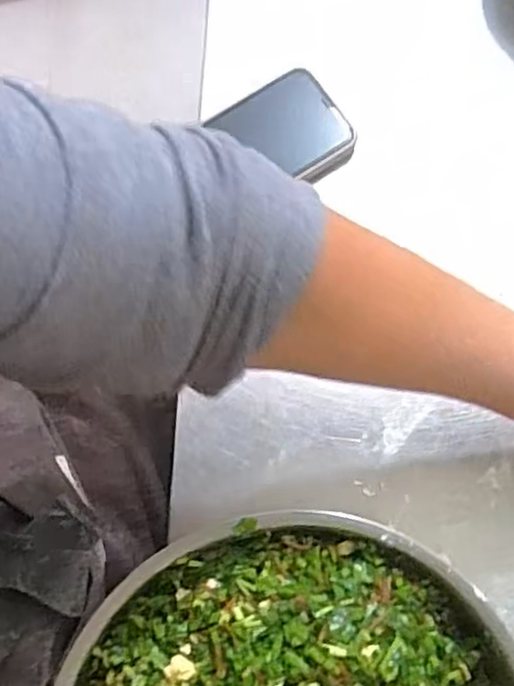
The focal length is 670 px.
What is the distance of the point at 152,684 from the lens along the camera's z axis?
32.6cm

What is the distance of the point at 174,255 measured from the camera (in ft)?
0.77

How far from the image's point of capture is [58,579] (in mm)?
307

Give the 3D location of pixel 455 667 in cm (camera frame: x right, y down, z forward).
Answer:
(10.8, 17.7, 33.7)

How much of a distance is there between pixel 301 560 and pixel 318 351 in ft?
0.38

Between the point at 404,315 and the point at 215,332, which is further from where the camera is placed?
the point at 404,315

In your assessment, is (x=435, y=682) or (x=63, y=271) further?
(x=435, y=682)

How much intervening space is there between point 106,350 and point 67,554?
127 millimetres

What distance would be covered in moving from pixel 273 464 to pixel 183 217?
0.24 meters

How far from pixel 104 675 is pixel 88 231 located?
241 millimetres

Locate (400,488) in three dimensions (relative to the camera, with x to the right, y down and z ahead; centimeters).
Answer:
(9.4, 9.6, 42.4)

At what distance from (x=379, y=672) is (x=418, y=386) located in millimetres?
144

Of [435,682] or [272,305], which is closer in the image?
[272,305]

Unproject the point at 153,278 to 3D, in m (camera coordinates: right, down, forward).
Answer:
(-0.034, -0.020, 0.233)

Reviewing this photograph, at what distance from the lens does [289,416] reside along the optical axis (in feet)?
1.47

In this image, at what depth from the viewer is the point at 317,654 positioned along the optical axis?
1.015 feet

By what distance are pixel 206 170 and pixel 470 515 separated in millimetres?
289

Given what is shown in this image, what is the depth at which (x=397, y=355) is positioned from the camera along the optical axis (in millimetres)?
320

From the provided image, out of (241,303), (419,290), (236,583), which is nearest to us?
(241,303)

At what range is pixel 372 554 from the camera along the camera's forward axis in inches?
13.75

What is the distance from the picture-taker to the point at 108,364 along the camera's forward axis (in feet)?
0.84

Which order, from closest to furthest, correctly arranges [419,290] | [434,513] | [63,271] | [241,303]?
[63,271] < [241,303] < [419,290] < [434,513]

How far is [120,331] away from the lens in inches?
9.37
